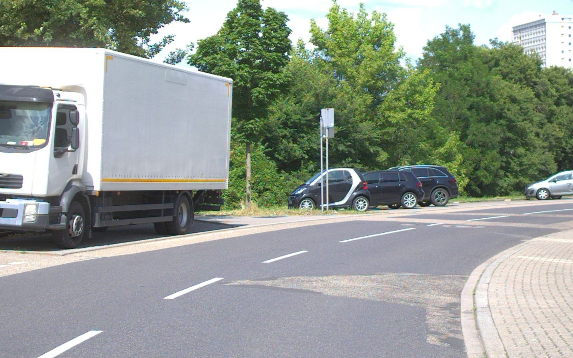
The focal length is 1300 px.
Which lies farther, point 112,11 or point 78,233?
point 112,11

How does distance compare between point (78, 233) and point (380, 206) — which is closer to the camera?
point (78, 233)

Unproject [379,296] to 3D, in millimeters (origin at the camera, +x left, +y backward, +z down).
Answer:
(-1157, -16123, 1447)

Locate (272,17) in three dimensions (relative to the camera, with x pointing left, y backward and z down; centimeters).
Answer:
(43, -4082, -504)

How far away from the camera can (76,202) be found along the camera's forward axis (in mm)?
22345

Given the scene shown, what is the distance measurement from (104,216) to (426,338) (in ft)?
40.4

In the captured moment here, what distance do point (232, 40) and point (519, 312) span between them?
89.0 feet

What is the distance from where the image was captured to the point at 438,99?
66.8 m

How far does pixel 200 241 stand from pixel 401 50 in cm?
4124

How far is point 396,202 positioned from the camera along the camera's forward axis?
1883 inches

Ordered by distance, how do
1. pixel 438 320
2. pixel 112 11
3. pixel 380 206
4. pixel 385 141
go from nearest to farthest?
pixel 438 320
pixel 112 11
pixel 380 206
pixel 385 141

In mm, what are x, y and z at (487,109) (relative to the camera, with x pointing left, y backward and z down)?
(-12312, -79749, -4256)

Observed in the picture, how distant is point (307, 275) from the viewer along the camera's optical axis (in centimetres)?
1884

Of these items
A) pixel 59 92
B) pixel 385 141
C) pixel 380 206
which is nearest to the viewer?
pixel 59 92

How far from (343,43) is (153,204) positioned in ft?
146

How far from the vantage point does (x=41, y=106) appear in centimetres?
2204

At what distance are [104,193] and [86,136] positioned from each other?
1327mm

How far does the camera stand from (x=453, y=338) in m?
12.4

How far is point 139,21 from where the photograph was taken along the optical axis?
105ft

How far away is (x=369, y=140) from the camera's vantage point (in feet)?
208

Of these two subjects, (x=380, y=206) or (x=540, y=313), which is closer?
(x=540, y=313)

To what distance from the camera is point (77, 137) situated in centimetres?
2302

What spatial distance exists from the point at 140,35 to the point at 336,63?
39.1 m
